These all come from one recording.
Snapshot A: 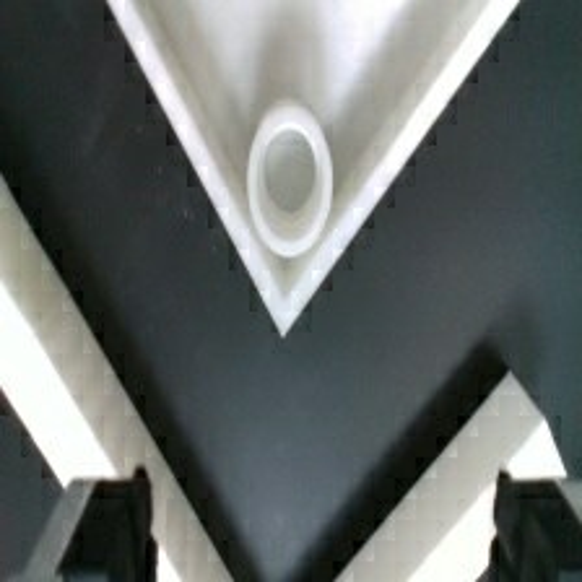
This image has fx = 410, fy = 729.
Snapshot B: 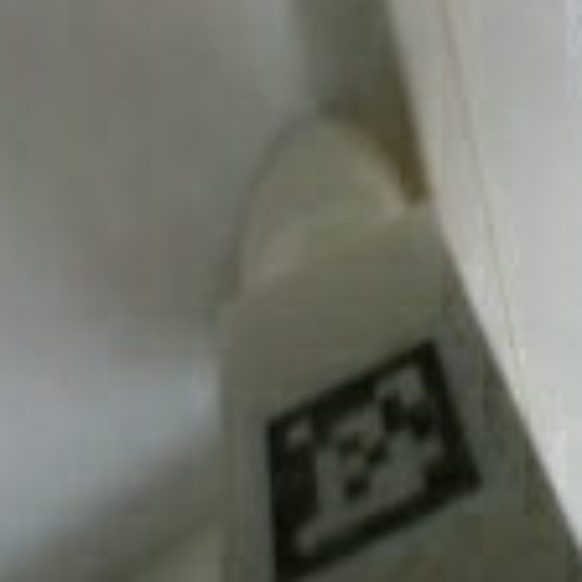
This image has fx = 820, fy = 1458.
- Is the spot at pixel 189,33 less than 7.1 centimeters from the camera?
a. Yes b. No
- b. No
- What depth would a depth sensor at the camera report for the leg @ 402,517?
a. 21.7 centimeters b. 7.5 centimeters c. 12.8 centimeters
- b. 7.5 centimeters
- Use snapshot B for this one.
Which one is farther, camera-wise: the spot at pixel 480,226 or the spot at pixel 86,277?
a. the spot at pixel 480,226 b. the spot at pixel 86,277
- b. the spot at pixel 86,277
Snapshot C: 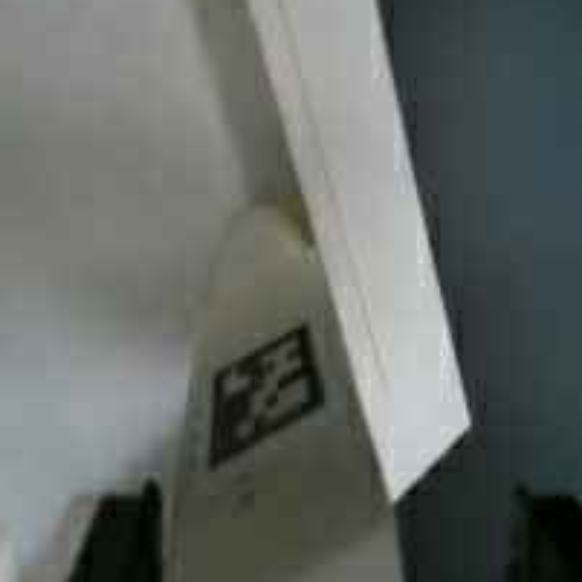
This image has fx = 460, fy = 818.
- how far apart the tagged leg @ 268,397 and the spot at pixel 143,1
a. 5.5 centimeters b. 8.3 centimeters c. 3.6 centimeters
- b. 8.3 centimeters
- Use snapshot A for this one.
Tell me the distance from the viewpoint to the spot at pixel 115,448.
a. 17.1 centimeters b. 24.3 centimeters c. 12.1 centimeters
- a. 17.1 centimeters
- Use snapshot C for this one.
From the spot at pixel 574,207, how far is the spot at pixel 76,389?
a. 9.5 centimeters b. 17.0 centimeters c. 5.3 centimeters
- b. 17.0 centimeters
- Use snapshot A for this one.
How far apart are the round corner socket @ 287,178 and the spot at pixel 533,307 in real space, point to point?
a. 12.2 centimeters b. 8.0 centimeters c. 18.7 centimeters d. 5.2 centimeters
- a. 12.2 centimeters
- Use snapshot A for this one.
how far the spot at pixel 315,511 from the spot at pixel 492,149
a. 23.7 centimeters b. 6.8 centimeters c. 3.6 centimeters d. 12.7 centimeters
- d. 12.7 centimeters
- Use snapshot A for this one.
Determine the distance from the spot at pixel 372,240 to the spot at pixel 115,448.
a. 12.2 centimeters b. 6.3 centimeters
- a. 12.2 centimeters
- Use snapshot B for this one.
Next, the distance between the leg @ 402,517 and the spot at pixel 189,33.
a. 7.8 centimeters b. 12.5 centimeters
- a. 7.8 centimeters
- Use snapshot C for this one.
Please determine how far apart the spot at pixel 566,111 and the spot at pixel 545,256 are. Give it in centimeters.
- 2.9 centimeters
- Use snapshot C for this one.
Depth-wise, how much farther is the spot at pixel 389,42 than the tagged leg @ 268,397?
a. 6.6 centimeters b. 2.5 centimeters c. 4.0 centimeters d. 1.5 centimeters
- a. 6.6 centimeters
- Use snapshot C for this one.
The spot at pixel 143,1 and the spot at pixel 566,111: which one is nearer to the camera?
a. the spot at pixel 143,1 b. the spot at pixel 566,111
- a. the spot at pixel 143,1
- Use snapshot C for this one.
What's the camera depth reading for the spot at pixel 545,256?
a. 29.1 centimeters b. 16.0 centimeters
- b. 16.0 centimeters
